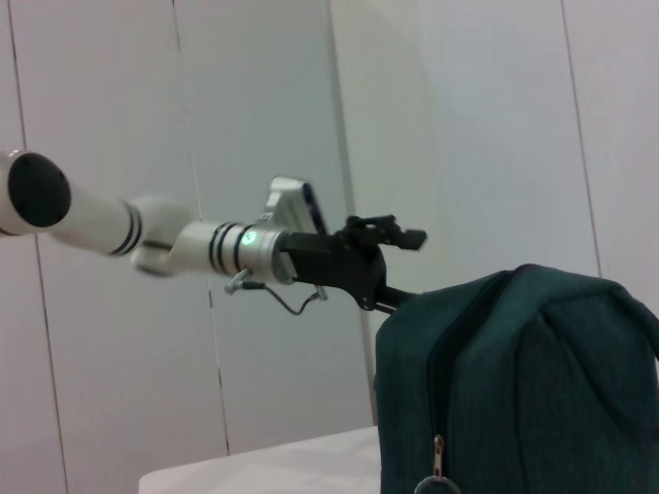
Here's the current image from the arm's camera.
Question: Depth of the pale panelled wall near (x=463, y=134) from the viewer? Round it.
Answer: 1.0 m

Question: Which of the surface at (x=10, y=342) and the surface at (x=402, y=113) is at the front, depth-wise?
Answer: the surface at (x=402, y=113)

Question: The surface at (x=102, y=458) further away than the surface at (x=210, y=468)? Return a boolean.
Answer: true

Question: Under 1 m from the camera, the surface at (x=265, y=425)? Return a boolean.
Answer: false

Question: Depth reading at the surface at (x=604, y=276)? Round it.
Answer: 0.7 m

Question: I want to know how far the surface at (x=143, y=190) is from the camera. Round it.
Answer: 1.4 m

